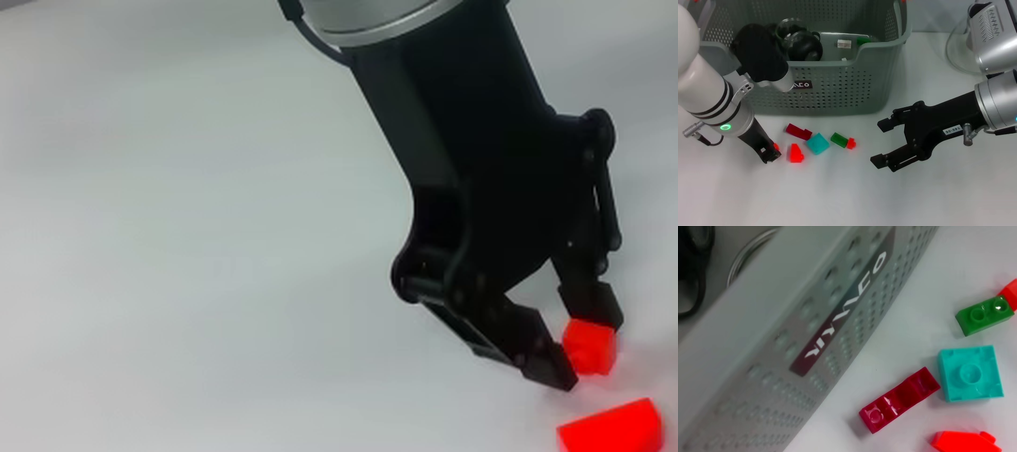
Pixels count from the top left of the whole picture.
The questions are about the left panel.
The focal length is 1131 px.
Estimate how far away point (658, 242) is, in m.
0.429
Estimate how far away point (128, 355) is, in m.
0.451
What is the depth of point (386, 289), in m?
0.444
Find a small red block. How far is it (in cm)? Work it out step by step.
Location: (586, 346)
Edge pixels: (590, 323), (590, 376)
Span in the image = 376 - 323 = 53 px
True span: about 1.8 cm
Depth = focal length * true span / span in the image = 1131 * 1.8 / 53 = 38.4 cm
